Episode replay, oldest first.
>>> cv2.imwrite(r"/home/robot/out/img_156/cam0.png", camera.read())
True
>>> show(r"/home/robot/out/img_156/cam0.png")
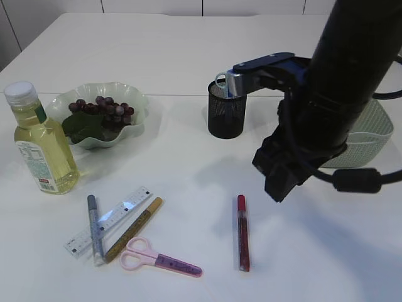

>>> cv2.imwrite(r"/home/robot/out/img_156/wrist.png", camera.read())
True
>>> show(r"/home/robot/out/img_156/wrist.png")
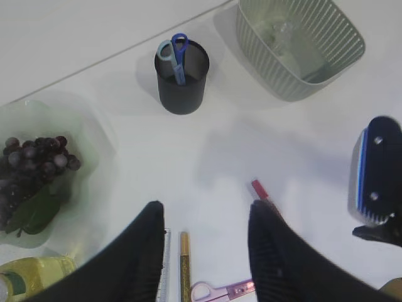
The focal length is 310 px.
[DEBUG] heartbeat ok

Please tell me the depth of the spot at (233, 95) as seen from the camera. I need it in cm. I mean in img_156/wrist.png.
56.6 centimetres.
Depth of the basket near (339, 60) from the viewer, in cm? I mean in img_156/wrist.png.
56.2 centimetres.
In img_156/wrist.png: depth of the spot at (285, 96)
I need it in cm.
55.7 centimetres.
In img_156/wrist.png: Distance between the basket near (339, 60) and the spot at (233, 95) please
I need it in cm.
20.1 centimetres.
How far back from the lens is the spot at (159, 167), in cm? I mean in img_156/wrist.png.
51.4 centimetres.
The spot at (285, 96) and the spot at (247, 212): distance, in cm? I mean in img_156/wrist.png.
21.6 centimetres.
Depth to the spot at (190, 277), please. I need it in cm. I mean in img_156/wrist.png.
46.2 centimetres.
